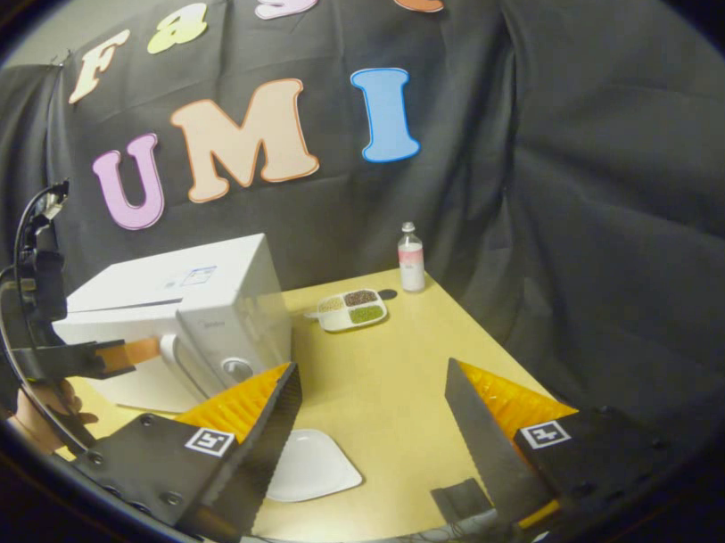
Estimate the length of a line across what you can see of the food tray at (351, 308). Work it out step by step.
Actual size: about 16.2 cm
Edges: (316, 318), (384, 303)
Apparent size = sqrt((384 - 316)^2 + (318 - 303)^2) = 70 px
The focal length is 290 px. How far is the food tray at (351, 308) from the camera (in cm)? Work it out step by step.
Depth = focal length * actual size / apparent size = 290 * 16.2 / 70 = 67.1 cm
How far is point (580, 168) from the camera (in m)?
0.54
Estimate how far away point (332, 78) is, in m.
0.60
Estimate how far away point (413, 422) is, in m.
0.34
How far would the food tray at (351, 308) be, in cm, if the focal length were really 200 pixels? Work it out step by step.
Depth = focal length * actual size / apparent size = 200 * 16.2 / 70 = 46.3 cm
